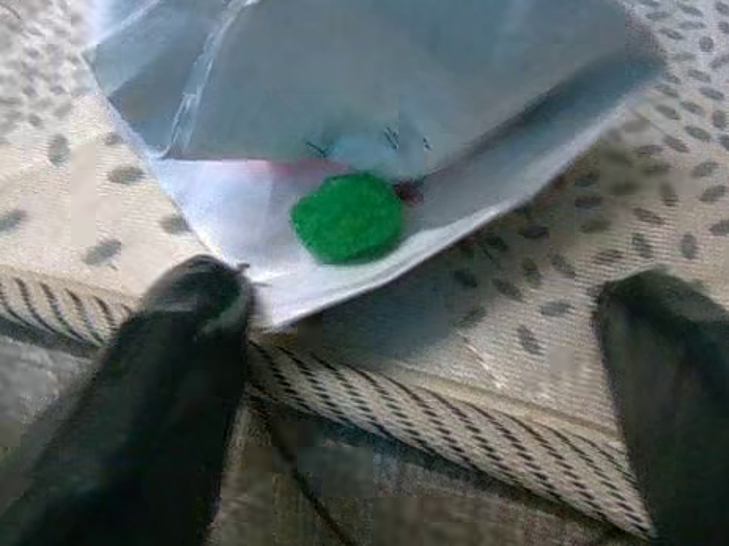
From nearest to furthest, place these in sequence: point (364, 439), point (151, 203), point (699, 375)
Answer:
point (699, 375), point (364, 439), point (151, 203)

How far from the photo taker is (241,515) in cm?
10.1

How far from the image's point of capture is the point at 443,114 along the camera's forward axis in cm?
9.9

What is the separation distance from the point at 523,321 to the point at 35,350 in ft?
0.284

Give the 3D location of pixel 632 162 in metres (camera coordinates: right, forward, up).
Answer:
(0.050, 0.117, 0.020)

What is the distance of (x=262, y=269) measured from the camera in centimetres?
10.6

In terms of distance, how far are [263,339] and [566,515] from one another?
5.1 centimetres

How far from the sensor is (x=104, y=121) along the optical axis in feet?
0.480

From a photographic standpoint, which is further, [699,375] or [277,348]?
[277,348]

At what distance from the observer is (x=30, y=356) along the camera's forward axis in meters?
0.116

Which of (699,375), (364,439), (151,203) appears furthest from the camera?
(151,203)

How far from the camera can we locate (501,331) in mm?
101

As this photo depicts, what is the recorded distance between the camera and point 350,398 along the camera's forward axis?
9.8cm

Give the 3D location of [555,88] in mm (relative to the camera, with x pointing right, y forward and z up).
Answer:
(30, 101, 29)

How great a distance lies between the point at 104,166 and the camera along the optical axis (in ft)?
0.448

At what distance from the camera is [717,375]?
2.67 inches

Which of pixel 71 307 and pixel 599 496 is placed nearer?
pixel 599 496

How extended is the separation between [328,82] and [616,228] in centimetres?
5.5

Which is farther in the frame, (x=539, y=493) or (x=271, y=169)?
(x=271, y=169)

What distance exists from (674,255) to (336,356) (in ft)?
0.192

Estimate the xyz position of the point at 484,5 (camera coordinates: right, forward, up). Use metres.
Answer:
(0.016, 0.087, 0.037)

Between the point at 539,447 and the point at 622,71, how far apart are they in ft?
0.189

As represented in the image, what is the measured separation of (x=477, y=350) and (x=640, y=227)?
37 mm
